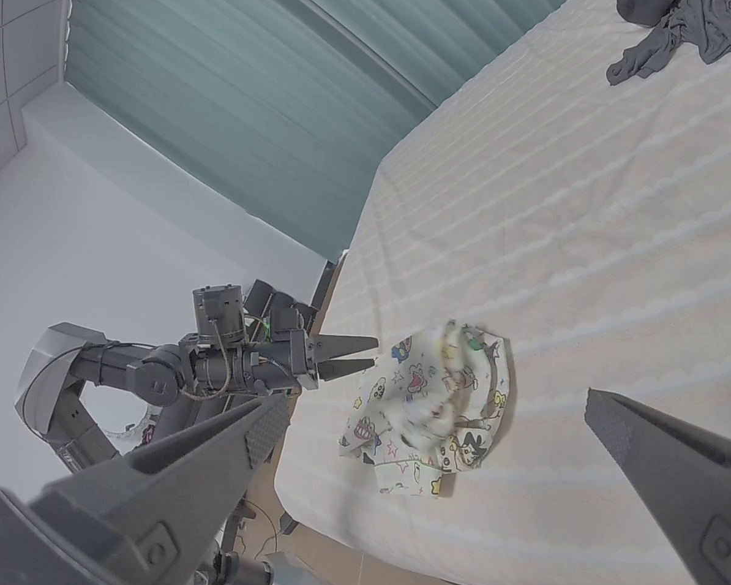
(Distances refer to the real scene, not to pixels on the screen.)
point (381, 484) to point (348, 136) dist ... 1.8 m
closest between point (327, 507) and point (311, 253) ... point (327, 507)
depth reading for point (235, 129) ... 1.9 m
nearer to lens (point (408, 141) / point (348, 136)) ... point (408, 141)
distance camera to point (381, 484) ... 0.4 m
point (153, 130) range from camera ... 2.0 m
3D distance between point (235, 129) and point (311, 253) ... 1.2 m
